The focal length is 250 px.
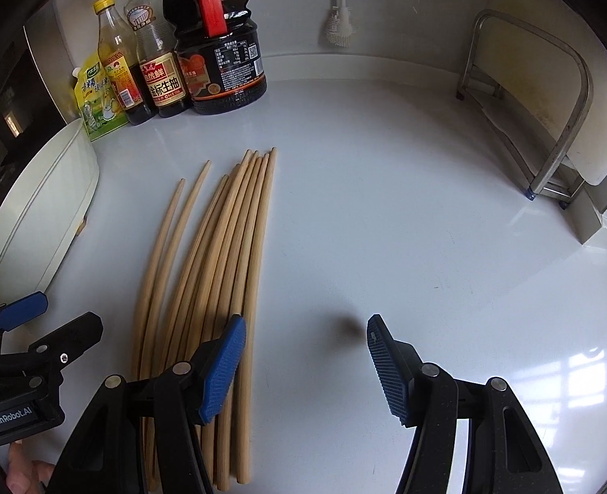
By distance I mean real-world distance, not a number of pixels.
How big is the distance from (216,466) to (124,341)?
0.100 metres

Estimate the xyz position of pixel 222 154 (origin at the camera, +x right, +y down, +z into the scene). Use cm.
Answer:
(-7.6, -8.7, 21.3)

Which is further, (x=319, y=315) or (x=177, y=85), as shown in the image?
(x=177, y=85)

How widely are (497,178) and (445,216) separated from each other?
0.101m

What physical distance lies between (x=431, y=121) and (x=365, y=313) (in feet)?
0.777

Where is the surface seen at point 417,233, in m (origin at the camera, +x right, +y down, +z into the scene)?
(0.076, -0.010, 0.153)

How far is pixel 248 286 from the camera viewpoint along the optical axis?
13.8cm

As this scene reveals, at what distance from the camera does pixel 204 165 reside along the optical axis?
208 mm

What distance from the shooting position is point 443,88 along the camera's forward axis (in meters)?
0.276

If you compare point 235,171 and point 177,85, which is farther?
point 177,85

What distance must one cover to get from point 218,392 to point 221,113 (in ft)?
0.969

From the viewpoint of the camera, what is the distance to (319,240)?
0.155m

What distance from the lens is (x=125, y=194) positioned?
20.2 cm

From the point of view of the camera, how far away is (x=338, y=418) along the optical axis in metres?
0.101

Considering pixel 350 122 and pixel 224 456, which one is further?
pixel 350 122

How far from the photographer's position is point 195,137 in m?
0.238

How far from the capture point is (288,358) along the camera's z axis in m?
0.119

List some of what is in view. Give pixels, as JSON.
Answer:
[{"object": "metal rack", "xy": [545, 110]}, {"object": "brush", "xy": [338, 18]}]
